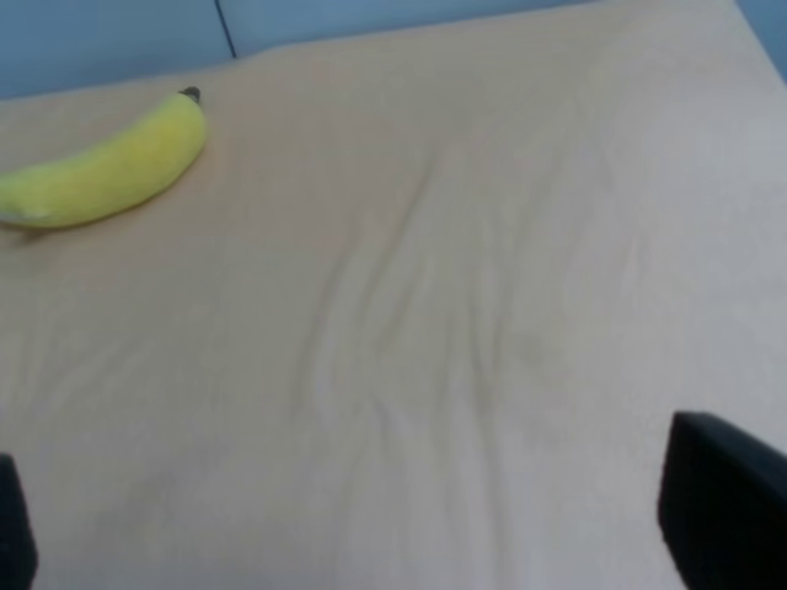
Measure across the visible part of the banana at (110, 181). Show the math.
Physical size ~ 4.6 cm
Endpoints: (95, 147), (124, 210)
Apparent size = sqrt((124 - 95)**2 + (210 - 147)**2) = 69 px
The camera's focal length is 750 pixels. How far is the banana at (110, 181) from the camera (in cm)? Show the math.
Distance = focal length * physical size / apparent size = 750 * 4.6 / 69 = 50.0 cm
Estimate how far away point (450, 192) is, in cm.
51.6
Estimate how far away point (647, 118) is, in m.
0.53
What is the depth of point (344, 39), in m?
0.64
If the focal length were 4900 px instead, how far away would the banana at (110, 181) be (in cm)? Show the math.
Distance = focal length * physical size / apparent size = 4900 * 4.6 / 69 = 326.7 cm
